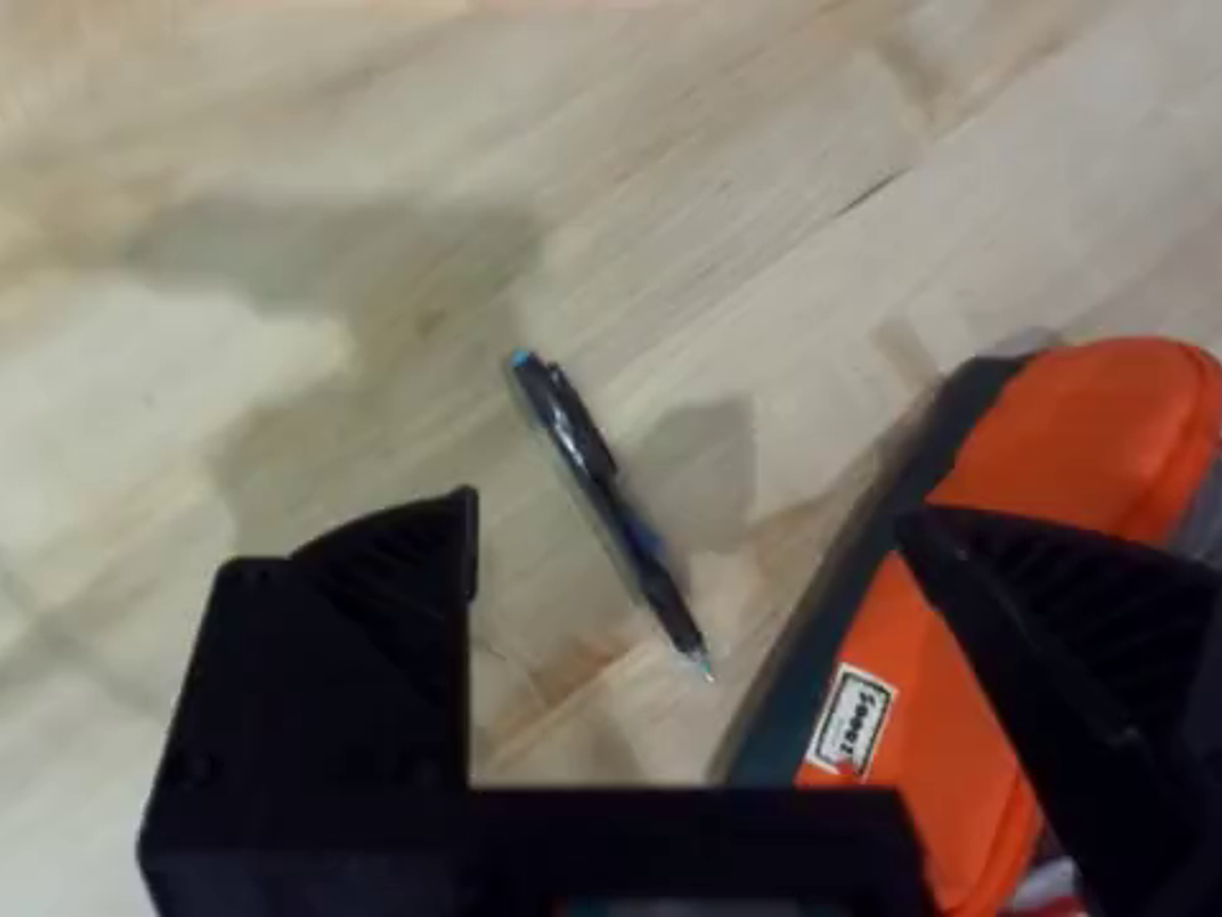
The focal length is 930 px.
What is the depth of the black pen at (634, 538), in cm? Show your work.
Physical size ~ 14.2 cm
Edges: (523, 350), (711, 667)
Apparent size = sqrt((711 - 523)**2 + (667 - 350)**2) = 369 px
Distance from the camera = focal length * physical size / apparent size = 930 * 14.2 / 369 = 35.8 cm
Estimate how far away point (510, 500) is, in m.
0.341
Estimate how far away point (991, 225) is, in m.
0.365
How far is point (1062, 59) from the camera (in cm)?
36.5
